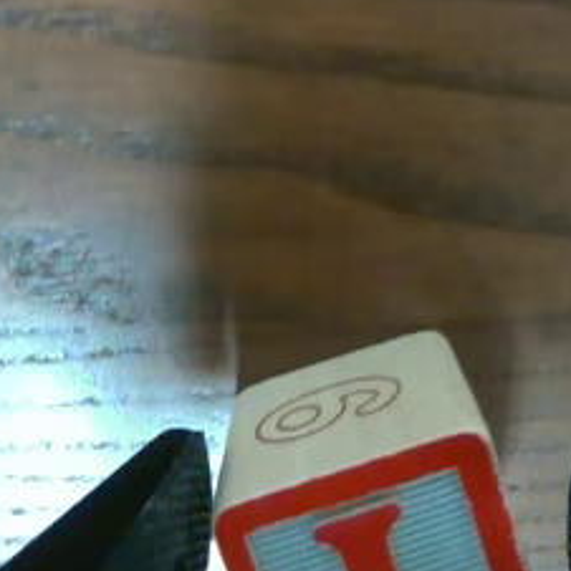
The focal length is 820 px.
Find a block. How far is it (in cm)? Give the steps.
Pixel: (362, 524)
Endpoints: (224, 556), (499, 478)
Apparent size = sqrt((499 - 224)**2 + (556 - 478)**2) = 286 px
Actual size ~ 2.9 cm
Distance from the camera = focal length * actual size / apparent size = 820 * 2.9 / 286 = 8.3 cm
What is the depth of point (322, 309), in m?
0.111
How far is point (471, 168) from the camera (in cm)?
10.9
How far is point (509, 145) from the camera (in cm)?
10.9
